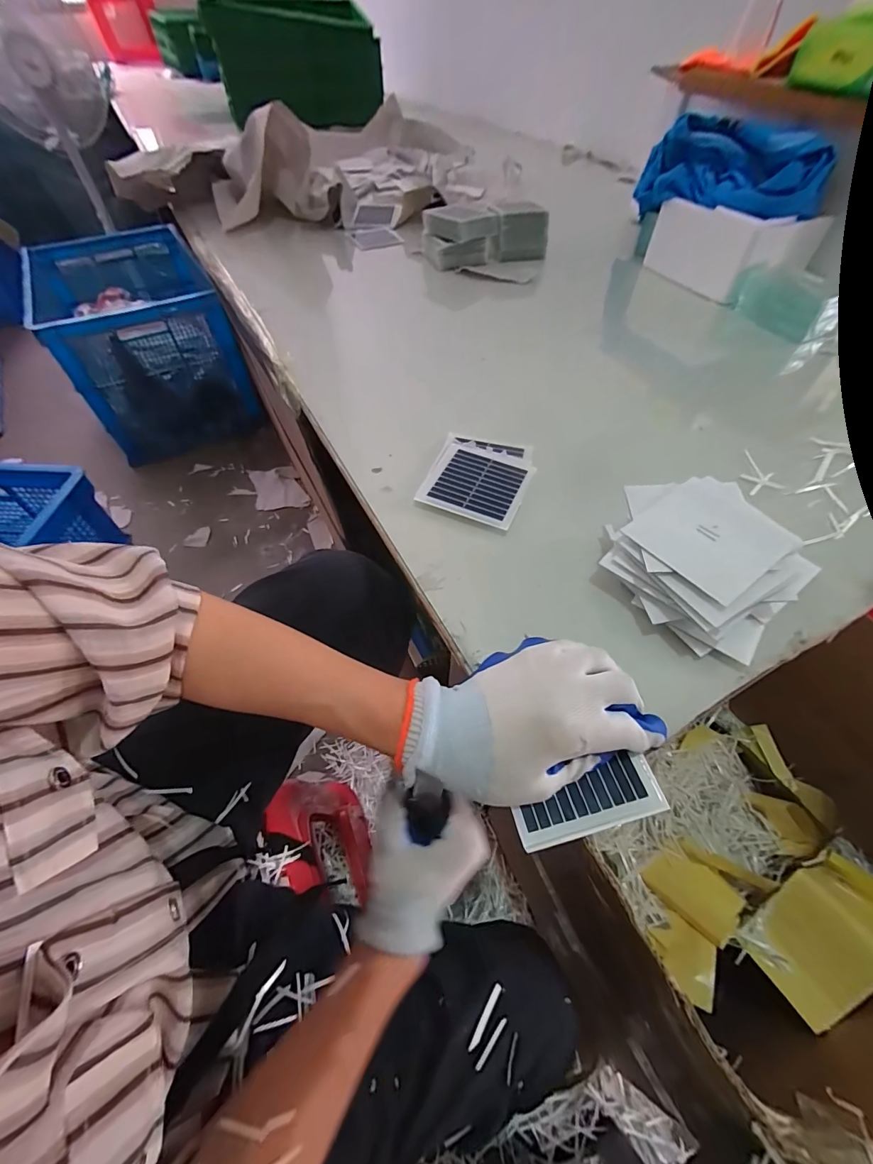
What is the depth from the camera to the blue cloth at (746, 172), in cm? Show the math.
Edges: (644, 165), (833, 169)
Actual span parallel to the image plane ≈ 30.1 cm
Span in the image = √((833 − 644)² + (169 − 165)²) = 189 px
Focal length ≈ 420 px
Depth = focal length × actual span ÷ span in the image = 420 × 30.1 ÷ 189 = 66.9 cm
